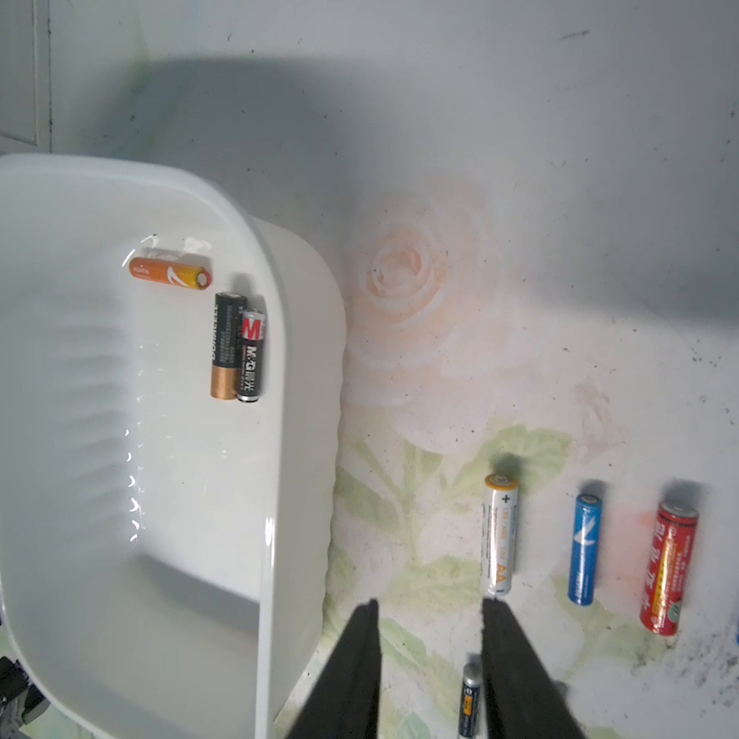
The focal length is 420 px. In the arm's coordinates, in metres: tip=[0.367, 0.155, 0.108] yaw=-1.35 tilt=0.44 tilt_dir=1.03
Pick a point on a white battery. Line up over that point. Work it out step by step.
White battery: at (498, 483)
Spot straight below the gripper: (420, 617)
Gap right in the picture ≈ 0.005 m
Gap up in the picture ≈ -0.003 m
Picture right, in the arm's axes = (cos(yaw), sin(yaw)) = (cos(-1.35), sin(-1.35)) = (0.219, -0.976)
Picture up, in the arm's axes = (-sin(yaw), cos(yaw)) = (0.976, 0.219)
Move = gap right × picture right + gap up × picture up = 0.005 × (0.219, -0.976) + (-0.003) × (0.976, 0.219) = (-0.002, -0.006) m
Goal = tip + move = (0.367, 0.155) + (-0.002, -0.006) = (0.365, 0.149) m
Length of the move = √((-0.002)² + (-0.006)²) = 0.006 m
Lined up already (within 0.02 m)? 0.006 < 0.02, so yes
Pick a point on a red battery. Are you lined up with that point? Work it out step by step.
Red battery: at (675, 527)
Spot straight below the gripper: (420, 617)
Gap right in the picture ≈ 0.072 m
Gap up in the picture ≈ -0.010 m (measured in the arm's xy plane; from this camera angle, the point appears above the landing spot)
Picture right, in the arm's axes = (cos(yaw), sin(yaw)) = (cos(-1.35), sin(-1.35)) = (0.219, -0.976)
Picture up, in the arm's axes = (-sin(yaw), cos(yaw)) = (0.976, 0.219)
Move = gap right × picture right + gap up × picture up = 0.072 × (0.219, -0.976) + (-0.010) × (0.976, 0.219) = (0.006, -0.072) m
Goal = tip + move = (0.367, 0.155) + (0.006, -0.072) = (0.373, 0.083) m
Length of the move = √(0.006² + (-0.072)²) = 0.072 m
Lined up (within 0.02 m)? 0.072 ≥ 0.02, so no
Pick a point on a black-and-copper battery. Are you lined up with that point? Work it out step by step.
Black-and-copper battery: at (227, 301)
Spot straight below the gripper: (420, 617)
Gap right in the picture ≈ -0.123 m
Gap up in the picture ≈ 0.068 m
Picture right, in the arm's axes = (cos(yaw), sin(yaw)) = (cos(-1.35), sin(-1.35)) = (0.219, -0.976)
Picture up, in the arm's axes = (-sin(yaw), cos(yaw)) = (0.976, 0.219)
Move = gap right × picture right + gap up × picture up = -0.123 × (0.219, -0.976) + 0.068 × (0.976, 0.219) = (0.039, 0.135) m
Goal = tip + move = (0.367, 0.155) + (0.039, 0.135) = (0.406, 0.290) m
Length of the move = √(0.039² + 0.135²) = 0.141 m
Lined up (within 0.02 m)? 0.141 ≥ 0.02, so no
